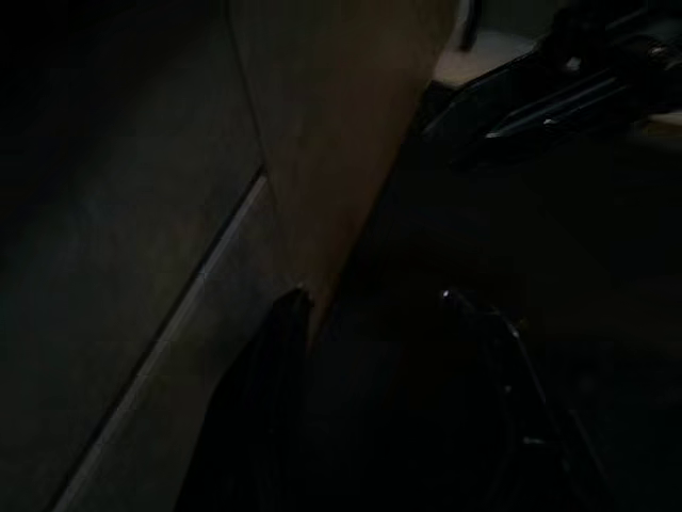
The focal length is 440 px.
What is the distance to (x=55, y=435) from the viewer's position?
22.8 cm

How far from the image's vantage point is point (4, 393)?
186mm

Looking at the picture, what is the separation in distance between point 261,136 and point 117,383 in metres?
0.203

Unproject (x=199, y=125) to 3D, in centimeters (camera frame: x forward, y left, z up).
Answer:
(25.4, 8.5, 7.6)

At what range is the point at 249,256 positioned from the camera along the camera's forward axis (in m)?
0.398

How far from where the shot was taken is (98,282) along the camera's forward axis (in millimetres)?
217

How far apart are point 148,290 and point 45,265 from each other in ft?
0.274

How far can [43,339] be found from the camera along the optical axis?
19.5 centimetres

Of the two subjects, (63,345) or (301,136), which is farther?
(301,136)

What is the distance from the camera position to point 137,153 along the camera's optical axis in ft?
0.691

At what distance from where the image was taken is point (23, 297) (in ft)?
0.584

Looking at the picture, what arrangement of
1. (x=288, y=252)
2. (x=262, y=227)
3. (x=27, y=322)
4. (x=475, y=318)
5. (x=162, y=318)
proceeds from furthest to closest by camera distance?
(x=288, y=252), (x=262, y=227), (x=162, y=318), (x=27, y=322), (x=475, y=318)

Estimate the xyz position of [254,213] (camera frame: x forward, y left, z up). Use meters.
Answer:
(0.375, 0.078, 0.034)

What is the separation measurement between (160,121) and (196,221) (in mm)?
85

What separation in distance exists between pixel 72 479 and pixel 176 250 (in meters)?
0.150

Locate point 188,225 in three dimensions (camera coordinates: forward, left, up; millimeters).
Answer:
(281, 102, 18)

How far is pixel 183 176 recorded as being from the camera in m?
0.256

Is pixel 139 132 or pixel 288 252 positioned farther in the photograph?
pixel 288 252

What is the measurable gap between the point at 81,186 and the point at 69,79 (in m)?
0.044

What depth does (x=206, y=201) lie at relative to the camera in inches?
11.48

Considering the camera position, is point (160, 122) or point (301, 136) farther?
point (301, 136)

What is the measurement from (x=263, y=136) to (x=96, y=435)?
237 mm

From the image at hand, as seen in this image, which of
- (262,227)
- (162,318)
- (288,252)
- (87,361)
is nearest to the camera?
(87,361)
